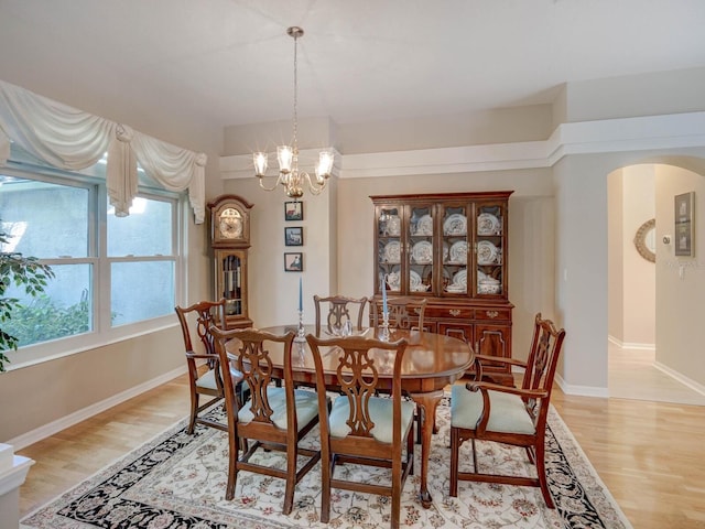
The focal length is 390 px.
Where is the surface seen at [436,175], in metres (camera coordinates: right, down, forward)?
(1.00, -1.05, 4.57)

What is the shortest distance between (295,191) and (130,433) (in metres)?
2.23

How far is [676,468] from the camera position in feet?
7.97

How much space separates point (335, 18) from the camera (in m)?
2.66

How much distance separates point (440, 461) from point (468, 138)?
3447mm

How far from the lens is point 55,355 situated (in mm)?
3053

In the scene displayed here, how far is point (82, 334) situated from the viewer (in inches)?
130

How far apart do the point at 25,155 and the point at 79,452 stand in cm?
214

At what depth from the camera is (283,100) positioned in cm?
411

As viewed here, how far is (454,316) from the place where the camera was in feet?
13.3

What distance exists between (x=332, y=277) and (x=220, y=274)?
1.31m

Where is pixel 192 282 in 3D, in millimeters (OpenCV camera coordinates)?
(-1856, 210, 4461)

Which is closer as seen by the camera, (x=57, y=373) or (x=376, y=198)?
(x=57, y=373)

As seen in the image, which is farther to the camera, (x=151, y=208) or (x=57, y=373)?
(x=151, y=208)

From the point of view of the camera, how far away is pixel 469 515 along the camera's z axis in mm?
2012

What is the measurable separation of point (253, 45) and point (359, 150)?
78.3 inches

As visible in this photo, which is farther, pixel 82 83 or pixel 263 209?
pixel 263 209

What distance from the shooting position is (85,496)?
7.09 feet

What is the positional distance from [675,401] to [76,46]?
5.91 m

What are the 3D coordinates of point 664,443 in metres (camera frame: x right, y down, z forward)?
(2.24, 1.28, 2.76)

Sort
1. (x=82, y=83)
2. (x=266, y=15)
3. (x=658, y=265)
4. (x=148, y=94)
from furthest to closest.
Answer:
1. (x=658, y=265)
2. (x=148, y=94)
3. (x=82, y=83)
4. (x=266, y=15)

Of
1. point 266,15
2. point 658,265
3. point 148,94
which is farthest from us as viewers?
point 658,265

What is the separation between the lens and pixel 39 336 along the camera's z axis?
9.84ft
